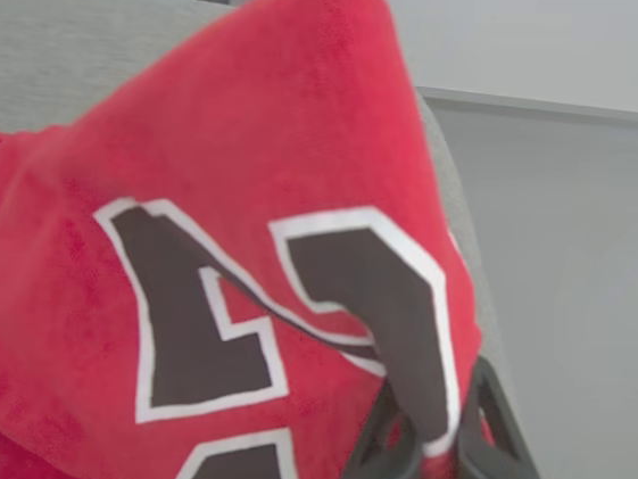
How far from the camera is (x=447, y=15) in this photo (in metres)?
0.645

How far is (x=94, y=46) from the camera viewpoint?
1.025 ft

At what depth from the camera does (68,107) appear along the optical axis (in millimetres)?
290

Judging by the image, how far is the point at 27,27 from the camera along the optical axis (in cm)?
30.9

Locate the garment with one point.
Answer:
(41, 414)

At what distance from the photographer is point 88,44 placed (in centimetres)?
31.1

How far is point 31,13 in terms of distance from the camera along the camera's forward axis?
0.314 m

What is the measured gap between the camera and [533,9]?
0.635m
